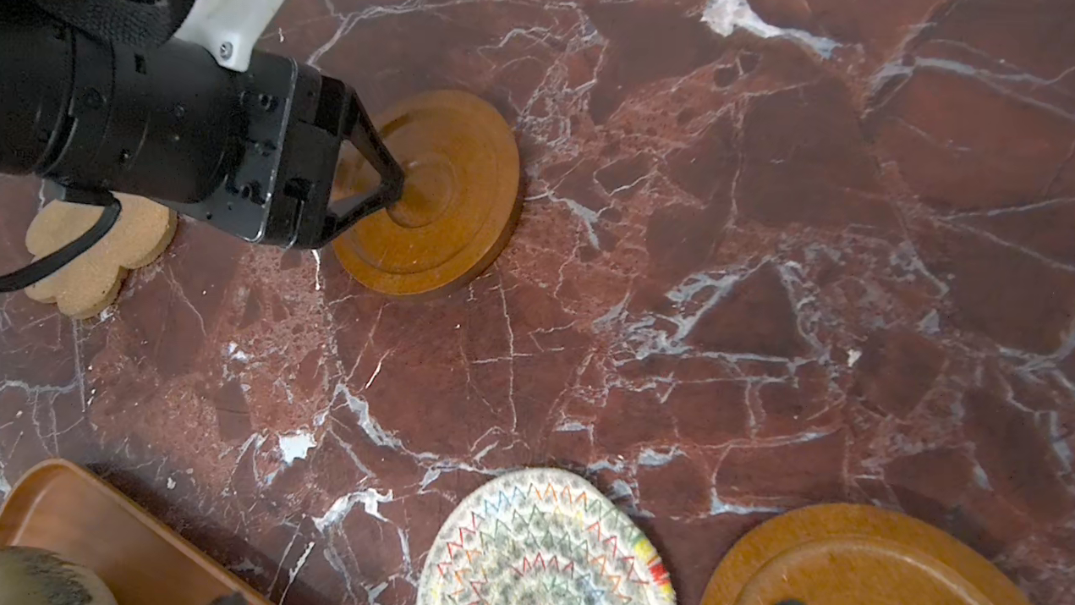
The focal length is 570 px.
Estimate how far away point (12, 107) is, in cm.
15.8
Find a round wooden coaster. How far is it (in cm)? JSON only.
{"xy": [431, 242], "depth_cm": 28.7}
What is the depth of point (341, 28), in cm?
36.8
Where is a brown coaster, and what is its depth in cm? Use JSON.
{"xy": [82, 284], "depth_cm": 36.3}
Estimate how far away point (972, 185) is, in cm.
22.4
